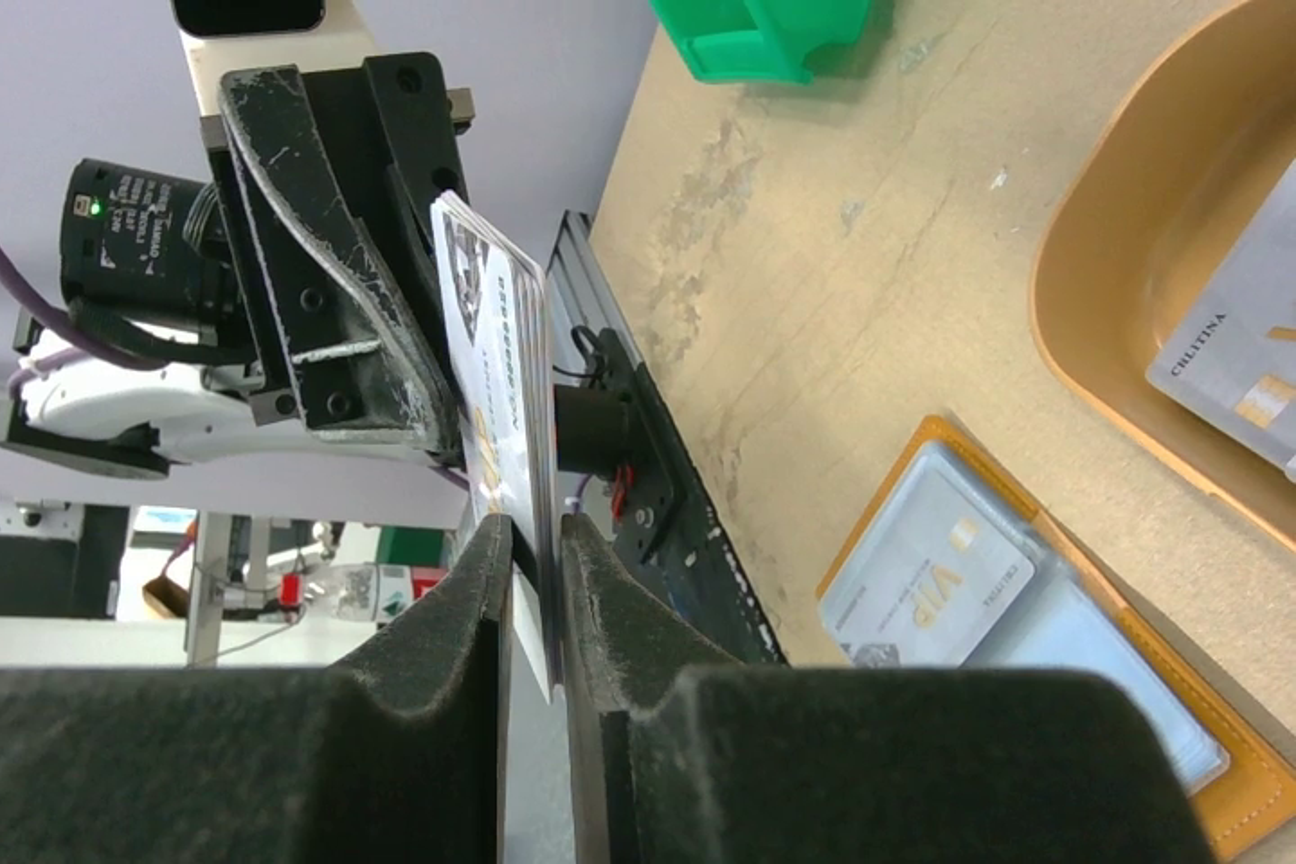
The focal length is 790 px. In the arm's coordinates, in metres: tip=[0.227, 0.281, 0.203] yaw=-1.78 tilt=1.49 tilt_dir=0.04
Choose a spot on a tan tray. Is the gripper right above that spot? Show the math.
Tan tray: pixel (1192, 157)
Going straight down, the gripper lands at: (1233, 594)
Offset right in the image ≈ 0.040 m (as if seen from straight overhead; perspective puts the point's pixel left of the landing spot)
Offset up in the image ≈ 0.107 m
Image right, in the arm's axes = (cos(yaw), sin(yaw)) = (cos(-1.78), sin(-1.78)) = (-0.208, -0.978)
Image up, in the arm's axes = (-sin(yaw), cos(yaw)) = (0.978, -0.208)
Move = offset right × image right + offset up × image up = 0.040 × (-0.208, -0.978) + 0.107 × (0.978, -0.208) = (0.096, -0.061) m
Goal = tip + move = (0.227, 0.281) + (0.096, -0.061) = (0.323, 0.220) m
Length of the move = √(0.096² + (-0.061)²) = 0.114 m
Lined up (within 0.02 m)? 0.114 ≥ 0.02, so no
